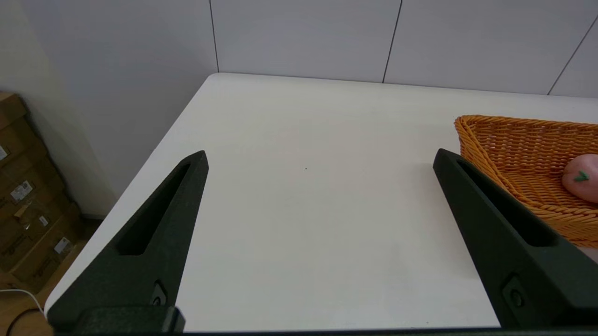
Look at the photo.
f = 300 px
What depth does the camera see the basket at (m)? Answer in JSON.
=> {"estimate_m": 0.452}
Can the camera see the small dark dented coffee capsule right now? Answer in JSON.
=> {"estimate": false}
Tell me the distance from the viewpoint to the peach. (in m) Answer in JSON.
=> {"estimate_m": 0.410}
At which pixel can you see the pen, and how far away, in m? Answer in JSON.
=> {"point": null, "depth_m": null}
